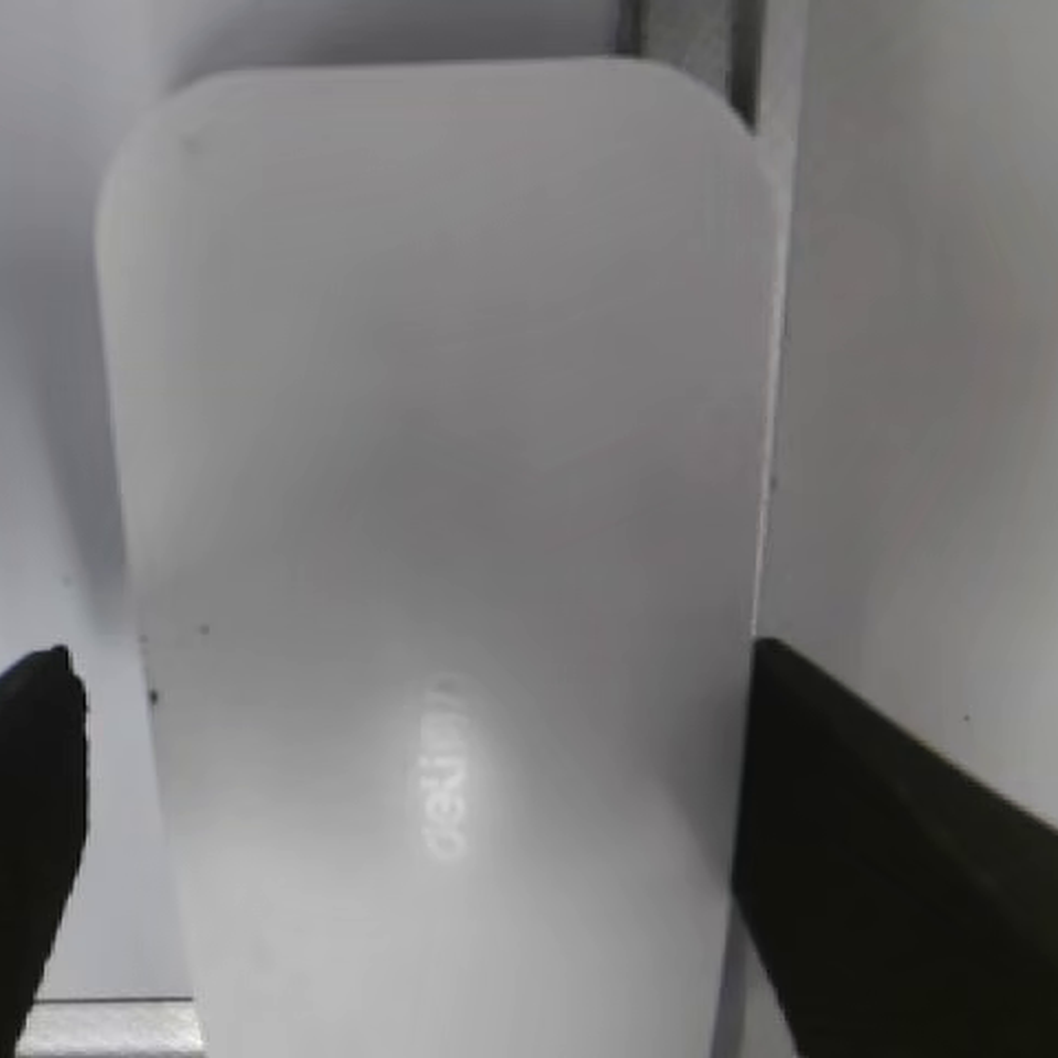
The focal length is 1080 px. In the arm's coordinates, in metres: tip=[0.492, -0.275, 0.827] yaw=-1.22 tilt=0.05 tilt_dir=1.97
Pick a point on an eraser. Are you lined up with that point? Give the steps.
Eraser: pixel (437, 552)
Going straight down, the gripper lands at: (398, 715)
Gap right in the picture ≈ 0.004 m
Gap up in the picture ≈ 0.023 m
Picture right, in the arm's axes = (cos(yaw), sin(yaw)) = (cos(-1.22), sin(-1.22)) = (0.344, -0.939)
Picture up, in the arm's axes = (-sin(yaw), cos(yaw)) = (0.939, 0.344)
Move = gap right * picture right + gap up * picture up = 0.004 * (0.344, -0.939) + 0.023 * (0.939, 0.344) = (0.023, 0.004) m
Target = tip + move = (0.492, -0.275) + (0.023, 0.004) = (0.515, -0.271) m
Length of the move = sqrt(0.023^2 + 0.004^2) = 0.023 m
Lined up (within 0.02 m)? 0.023 >= 0.02, so no
